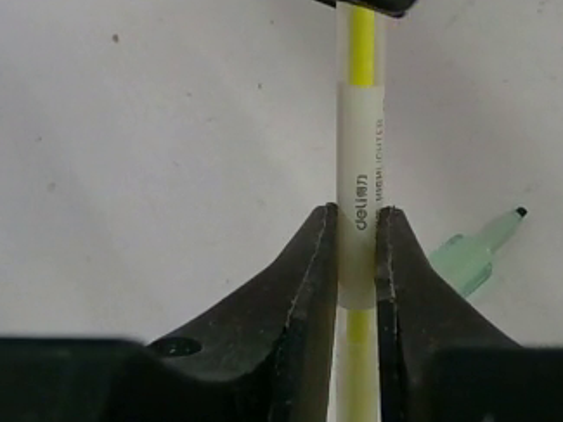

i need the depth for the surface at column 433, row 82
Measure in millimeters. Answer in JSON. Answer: {"result_mm": 387}
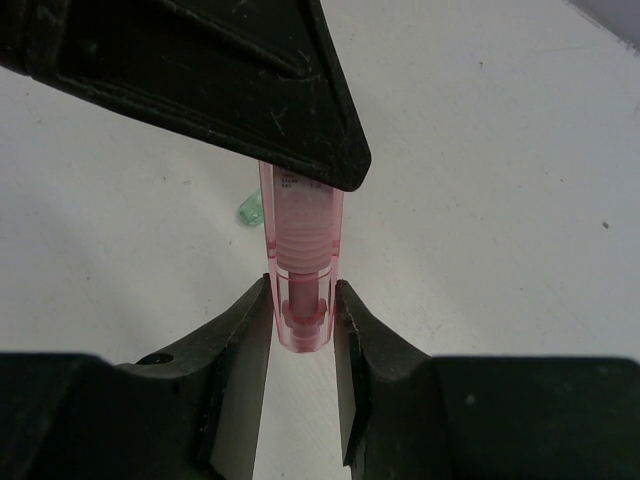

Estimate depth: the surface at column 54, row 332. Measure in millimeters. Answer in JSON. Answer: {"result_mm": 274}
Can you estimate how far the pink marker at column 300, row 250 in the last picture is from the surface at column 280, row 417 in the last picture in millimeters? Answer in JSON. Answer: {"result_mm": 183}
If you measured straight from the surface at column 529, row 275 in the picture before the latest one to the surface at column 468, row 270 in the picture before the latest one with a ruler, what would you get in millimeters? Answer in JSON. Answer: {"result_mm": 33}
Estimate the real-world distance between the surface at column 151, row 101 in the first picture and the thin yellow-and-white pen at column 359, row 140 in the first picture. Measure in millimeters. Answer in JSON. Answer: {"result_mm": 303}
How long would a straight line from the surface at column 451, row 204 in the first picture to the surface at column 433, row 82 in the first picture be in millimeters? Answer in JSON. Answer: {"result_mm": 79}
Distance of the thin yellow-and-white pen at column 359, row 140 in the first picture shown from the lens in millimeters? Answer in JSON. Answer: {"result_mm": 139}
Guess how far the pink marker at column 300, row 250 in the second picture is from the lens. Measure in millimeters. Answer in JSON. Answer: {"result_mm": 129}
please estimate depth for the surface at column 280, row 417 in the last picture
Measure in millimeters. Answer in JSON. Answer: {"result_mm": 268}
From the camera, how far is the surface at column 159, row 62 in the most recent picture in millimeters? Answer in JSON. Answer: {"result_mm": 85}
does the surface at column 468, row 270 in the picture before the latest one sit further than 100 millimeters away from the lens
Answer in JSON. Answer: {"result": true}
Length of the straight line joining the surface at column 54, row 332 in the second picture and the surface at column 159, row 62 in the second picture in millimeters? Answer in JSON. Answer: {"result_mm": 264}
